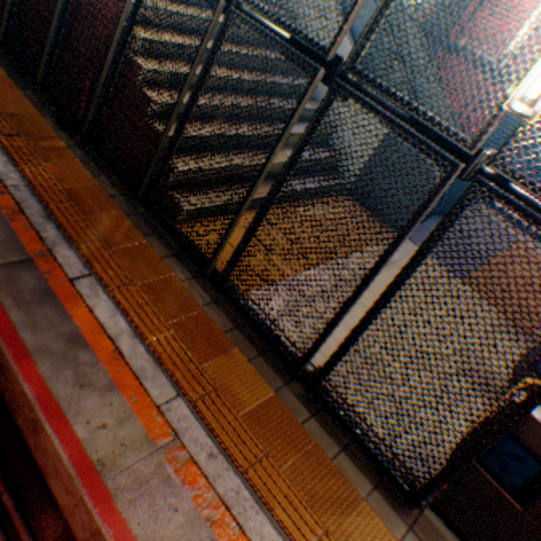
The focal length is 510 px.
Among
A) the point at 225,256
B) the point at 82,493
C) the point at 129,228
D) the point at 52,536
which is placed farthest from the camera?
the point at 225,256

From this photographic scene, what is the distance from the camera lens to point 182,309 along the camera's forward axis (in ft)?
16.2

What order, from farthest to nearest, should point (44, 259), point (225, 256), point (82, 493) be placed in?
point (225, 256), point (44, 259), point (82, 493)

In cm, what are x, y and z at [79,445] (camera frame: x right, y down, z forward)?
(-131, 115, 352)

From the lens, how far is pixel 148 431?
388cm

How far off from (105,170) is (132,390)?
119 inches

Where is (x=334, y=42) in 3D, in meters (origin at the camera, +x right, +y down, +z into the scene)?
(0.49, -1.81, 3.92)

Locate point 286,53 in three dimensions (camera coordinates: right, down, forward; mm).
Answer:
(123, -1872, 4229)

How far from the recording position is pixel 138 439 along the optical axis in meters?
3.79

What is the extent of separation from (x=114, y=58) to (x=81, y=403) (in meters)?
3.80

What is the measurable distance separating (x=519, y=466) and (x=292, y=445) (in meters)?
1.63

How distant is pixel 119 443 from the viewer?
12.1 feet

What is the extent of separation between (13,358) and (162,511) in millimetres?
1473

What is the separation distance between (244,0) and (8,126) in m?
3.28

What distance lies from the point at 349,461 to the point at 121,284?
8.06 feet

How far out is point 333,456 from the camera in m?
4.62

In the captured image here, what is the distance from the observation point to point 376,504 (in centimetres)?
450

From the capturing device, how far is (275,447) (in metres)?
4.36

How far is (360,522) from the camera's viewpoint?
4288 mm

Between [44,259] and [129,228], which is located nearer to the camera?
[44,259]

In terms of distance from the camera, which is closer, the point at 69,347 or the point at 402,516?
the point at 69,347

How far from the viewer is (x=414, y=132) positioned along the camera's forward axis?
149 inches

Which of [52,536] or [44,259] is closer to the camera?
[52,536]
